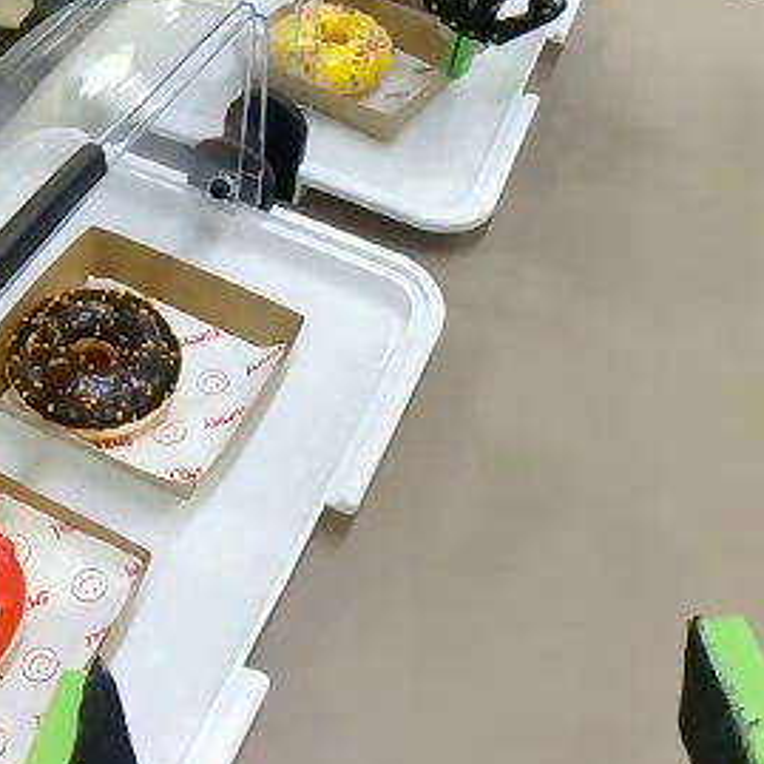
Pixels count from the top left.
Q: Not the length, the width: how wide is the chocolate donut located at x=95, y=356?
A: approximately 3.4 inches
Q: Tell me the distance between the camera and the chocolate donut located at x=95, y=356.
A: approximately 21.1 inches
